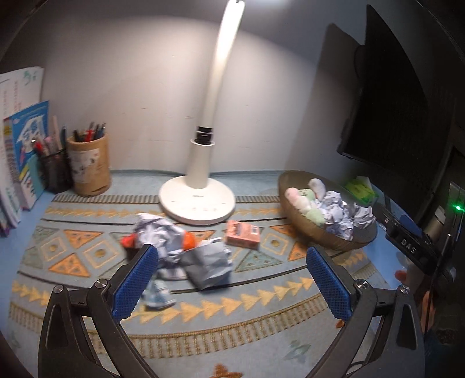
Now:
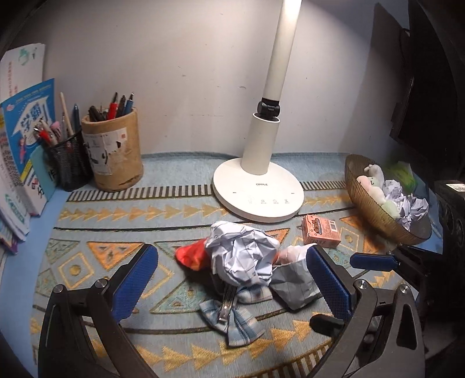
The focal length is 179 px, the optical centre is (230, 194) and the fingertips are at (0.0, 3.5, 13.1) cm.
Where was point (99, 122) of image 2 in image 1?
[79, 143]
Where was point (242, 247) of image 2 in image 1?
[154, 230]
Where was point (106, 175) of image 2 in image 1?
[82, 183]
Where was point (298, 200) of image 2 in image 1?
[227, 209]
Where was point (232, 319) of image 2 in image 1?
[150, 286]
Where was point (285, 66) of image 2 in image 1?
[215, 99]
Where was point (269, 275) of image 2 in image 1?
[175, 255]
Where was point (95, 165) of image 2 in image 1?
[75, 175]
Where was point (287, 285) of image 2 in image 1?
[194, 267]
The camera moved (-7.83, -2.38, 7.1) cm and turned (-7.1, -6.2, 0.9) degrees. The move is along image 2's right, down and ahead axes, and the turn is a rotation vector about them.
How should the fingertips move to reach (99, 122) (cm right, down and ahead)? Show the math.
Same point in image 1: (79, 143)
Lens distortion: too large to triangulate
Depth ~ 17.9 cm
Right of the camera ~ -17.6 cm
Down from the camera ~ -9.7 cm
Offset = (right, down, depth) - fingertips = (-17.6, -9.7, 17.9) - (0.0, 3.5, 13.1) = (-17.6, -13.2, 4.8) cm
Between the fingers? no
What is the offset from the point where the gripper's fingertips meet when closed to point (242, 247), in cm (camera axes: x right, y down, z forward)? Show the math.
Same point in image 1: (154, 230)
Lens distortion: too large to triangulate
Depth ~ 13.8 cm
Right of the camera ~ 1.0 cm
Down from the camera ~ 4.3 cm
Offset = (right, down, depth) - fingertips = (1.0, 4.3, 13.8) - (0.0, 3.5, 13.1) = (1.0, 0.8, 0.7) cm
Between the fingers? yes
